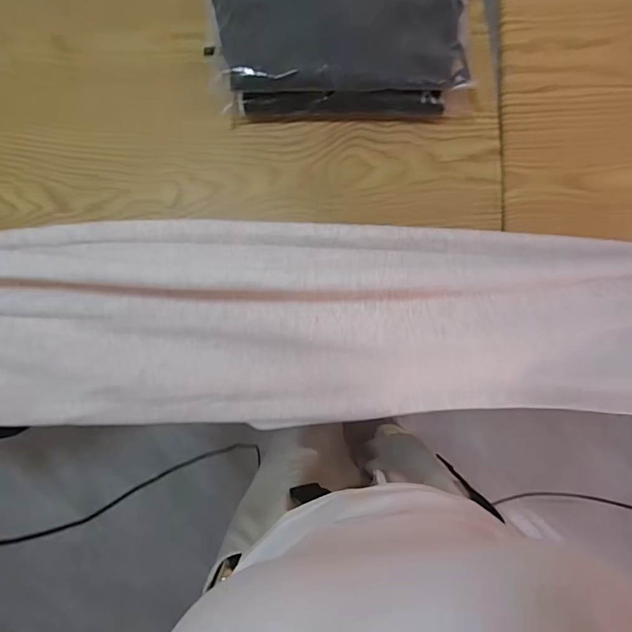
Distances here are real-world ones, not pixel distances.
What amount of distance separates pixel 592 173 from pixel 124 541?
55.47 inches

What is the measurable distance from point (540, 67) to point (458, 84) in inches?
5.21

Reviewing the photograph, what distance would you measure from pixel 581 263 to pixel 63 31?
705 millimetres

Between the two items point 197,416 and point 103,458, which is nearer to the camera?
point 197,416

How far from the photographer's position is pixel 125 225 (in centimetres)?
45.8

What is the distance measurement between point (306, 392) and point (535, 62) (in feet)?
1.69

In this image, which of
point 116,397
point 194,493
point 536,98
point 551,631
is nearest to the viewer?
point 551,631

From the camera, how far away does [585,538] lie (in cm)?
140.8

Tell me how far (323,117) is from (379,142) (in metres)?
0.08

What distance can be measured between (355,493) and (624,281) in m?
0.35

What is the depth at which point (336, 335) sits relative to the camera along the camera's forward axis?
484 mm

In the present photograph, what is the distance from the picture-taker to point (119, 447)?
53.88 inches

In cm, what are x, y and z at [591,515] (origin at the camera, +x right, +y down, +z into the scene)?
(86.3, 63.1, 140.5)

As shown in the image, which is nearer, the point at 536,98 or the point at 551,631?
the point at 551,631

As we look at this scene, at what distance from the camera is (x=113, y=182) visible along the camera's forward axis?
650mm

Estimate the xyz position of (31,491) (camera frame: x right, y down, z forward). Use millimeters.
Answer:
(-773, 484, 1284)

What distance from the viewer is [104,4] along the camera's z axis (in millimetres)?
668

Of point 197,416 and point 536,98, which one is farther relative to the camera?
point 536,98

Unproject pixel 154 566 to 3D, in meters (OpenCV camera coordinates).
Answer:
(-0.445, 0.701, 1.279)

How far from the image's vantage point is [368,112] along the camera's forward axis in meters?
0.62

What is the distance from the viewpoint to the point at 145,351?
452mm

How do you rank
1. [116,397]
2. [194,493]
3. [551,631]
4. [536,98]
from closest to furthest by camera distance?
[551,631] < [116,397] < [536,98] < [194,493]

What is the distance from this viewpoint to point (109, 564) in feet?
4.33
